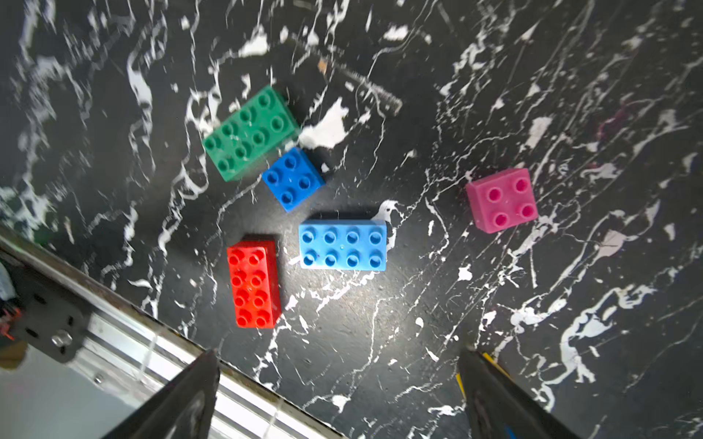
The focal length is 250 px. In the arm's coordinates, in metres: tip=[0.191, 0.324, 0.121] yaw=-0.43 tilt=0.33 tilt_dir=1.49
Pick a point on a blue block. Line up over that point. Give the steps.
Blue block: at (340, 244)
Spot straight below the gripper: (359, 268)
Gap right in the picture ≈ -0.012 m
Gap up in the picture ≈ 0.022 m
Picture right, in the arm's axes = (cos(yaw), sin(yaw)) = (cos(-0.43), sin(-0.43)) = (0.909, -0.417)
Picture up, in the arm's axes = (-sin(yaw), cos(yaw)) = (0.417, 0.909)
Move = gap right × picture right + gap up × picture up = -0.012 × (0.909, -0.417) + 0.022 × (0.417, 0.909) = (-0.002, 0.025) m
Goal = tip + move = (0.191, 0.324) + (-0.002, 0.025) = (0.189, 0.349) m
Length of the move = √((-0.002)² + 0.025²) = 0.025 m
Lined up to begin with (within 0.02 m)? 0.025 ≥ 0.02, so no
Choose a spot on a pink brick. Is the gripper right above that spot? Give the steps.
Pink brick: at (501, 197)
Spot straight below the gripper: (359, 268)
Gap right in the picture ≈ 0.092 m
Gap up in the picture ≈ 0.056 m
Picture right, in the arm's axes = (cos(yaw), sin(yaw)) = (cos(-0.43), sin(-0.43)) = (0.909, -0.417)
Picture up, in the arm's axes = (-sin(yaw), cos(yaw)) = (0.417, 0.909)
Move = gap right × picture right + gap up × picture up = 0.092 × (0.909, -0.417) + 0.056 × (0.417, 0.909) = (0.107, 0.013) m
Goal = tip + move = (0.191, 0.324) + (0.107, 0.013) = (0.298, 0.337) m
Length of the move = √(0.107² + 0.013²) = 0.108 m
Lined up (within 0.02 m)? 0.108 ≥ 0.02, so no
